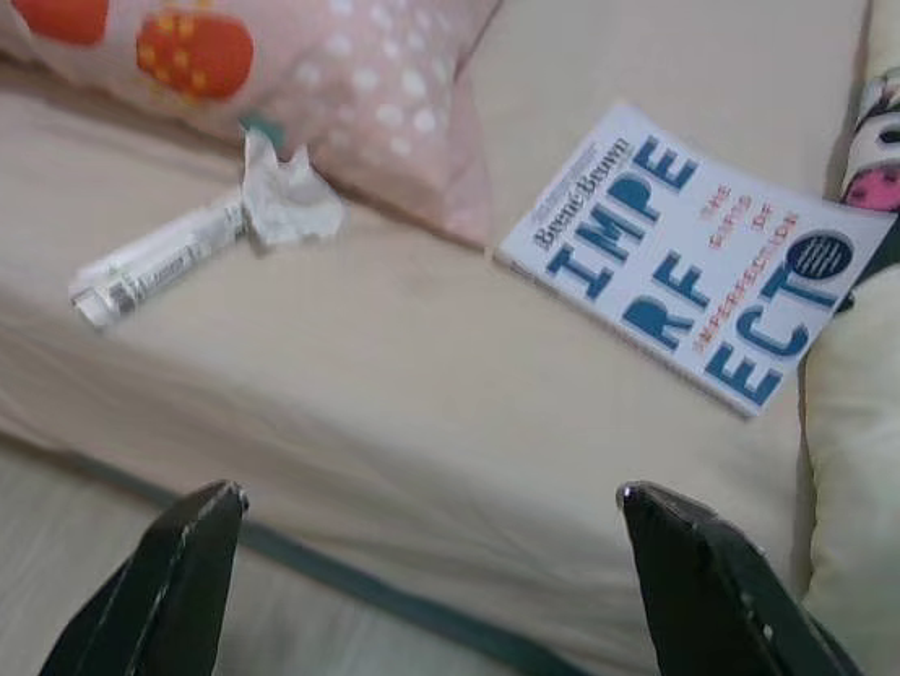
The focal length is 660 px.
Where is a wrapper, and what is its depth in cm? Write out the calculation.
Position in the image: (200, 234)
Opposite edges: (75, 310), (244, 213)
Size in pixels = √((244 − 75)² + (310 − 213)²) = 195 px
Actual size ≈ 12.6 cm
Depth = focal length × actual size ÷ size in pixels = 660 × 12.6 ÷ 195 = 42.6 cm
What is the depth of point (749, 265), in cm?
44.4
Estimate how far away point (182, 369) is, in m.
0.411
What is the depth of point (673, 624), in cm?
9.4
